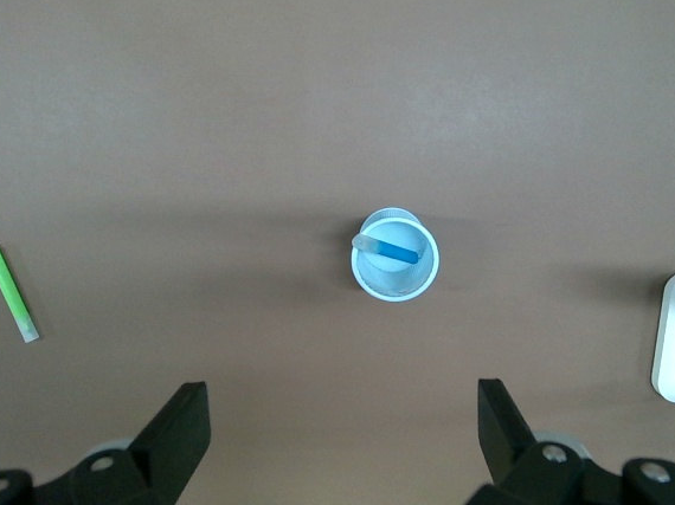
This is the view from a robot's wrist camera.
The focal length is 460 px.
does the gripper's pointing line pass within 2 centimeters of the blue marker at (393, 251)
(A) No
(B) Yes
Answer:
(A)
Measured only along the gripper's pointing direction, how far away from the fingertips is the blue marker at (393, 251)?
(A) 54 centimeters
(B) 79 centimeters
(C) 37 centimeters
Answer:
(C)
